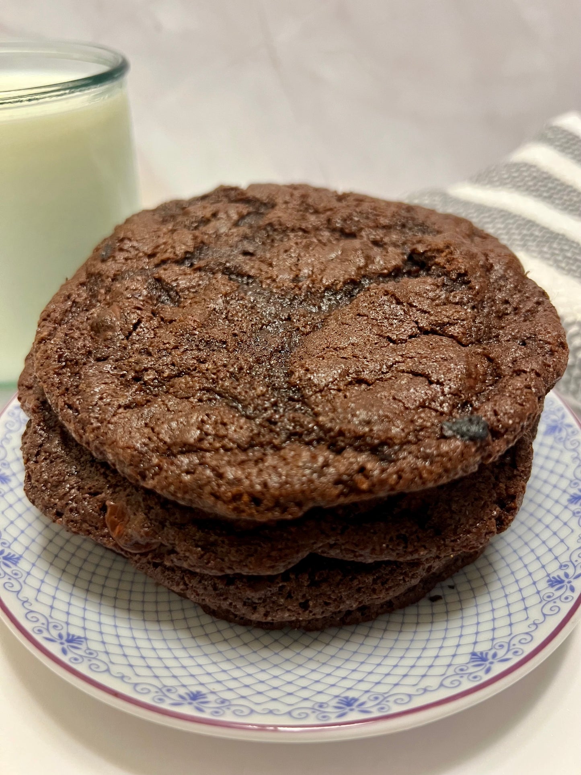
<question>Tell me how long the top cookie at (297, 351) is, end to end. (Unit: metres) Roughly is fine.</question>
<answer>0.10 m.</answer>
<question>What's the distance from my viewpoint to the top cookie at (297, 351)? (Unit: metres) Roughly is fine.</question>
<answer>0.20 m.</answer>
